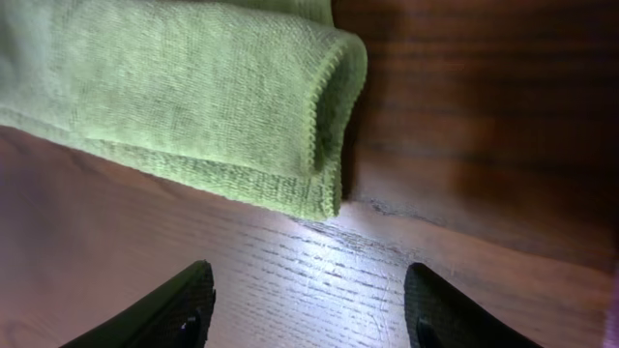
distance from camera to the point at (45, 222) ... 0.26m
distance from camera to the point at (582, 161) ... 0.10m
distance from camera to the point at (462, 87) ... 0.11m
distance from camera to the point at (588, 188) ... 0.10m
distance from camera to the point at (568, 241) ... 0.10m
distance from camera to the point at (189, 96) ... 0.13m
